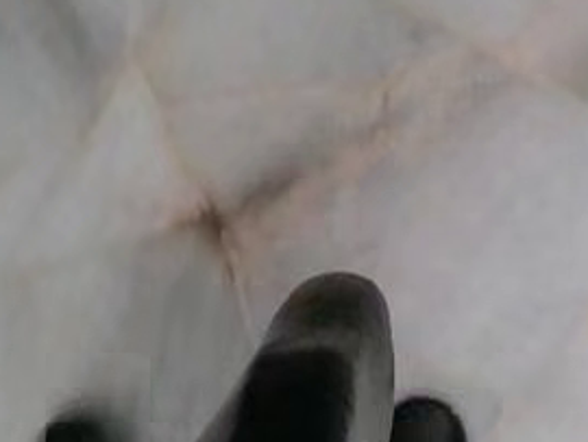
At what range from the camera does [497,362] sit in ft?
2.075

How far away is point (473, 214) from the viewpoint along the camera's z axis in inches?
25.51

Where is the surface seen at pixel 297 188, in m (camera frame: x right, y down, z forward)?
(0.004, -0.024, 0.675)

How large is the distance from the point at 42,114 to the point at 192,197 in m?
0.138

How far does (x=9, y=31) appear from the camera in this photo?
741 mm

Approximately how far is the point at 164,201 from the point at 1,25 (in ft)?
0.653

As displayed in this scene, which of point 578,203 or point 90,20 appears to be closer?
point 578,203

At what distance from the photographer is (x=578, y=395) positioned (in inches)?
24.31

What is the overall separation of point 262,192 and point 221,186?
32 millimetres

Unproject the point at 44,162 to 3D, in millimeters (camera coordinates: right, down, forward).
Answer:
(-188, -45, 717)

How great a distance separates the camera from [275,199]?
0.677 meters

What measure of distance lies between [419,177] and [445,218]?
0.037m

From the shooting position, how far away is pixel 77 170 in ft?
2.331

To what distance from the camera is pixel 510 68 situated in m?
0.656

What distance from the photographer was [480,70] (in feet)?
2.165

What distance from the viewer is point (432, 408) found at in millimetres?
635

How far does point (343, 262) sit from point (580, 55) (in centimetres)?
23.8

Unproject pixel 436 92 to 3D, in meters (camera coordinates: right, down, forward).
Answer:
(0.109, -0.097, 0.664)

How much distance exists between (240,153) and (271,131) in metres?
0.028
